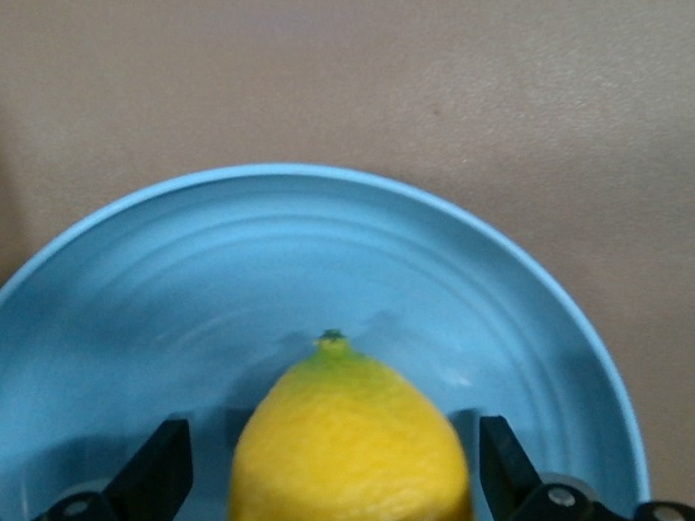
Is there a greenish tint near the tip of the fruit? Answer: Yes, there is.
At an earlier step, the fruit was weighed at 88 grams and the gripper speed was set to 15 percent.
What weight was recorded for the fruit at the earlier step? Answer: 88 grams
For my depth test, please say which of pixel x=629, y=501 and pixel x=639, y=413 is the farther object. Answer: pixel x=639, y=413
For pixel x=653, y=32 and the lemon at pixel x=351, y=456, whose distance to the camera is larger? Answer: pixel x=653, y=32
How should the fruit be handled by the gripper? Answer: Grasp it gently but firmly on both sides so that it neither slips nor is bruised.
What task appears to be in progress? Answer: The gripper appears to be either picking up a lemon from a blue dish or placing it there.
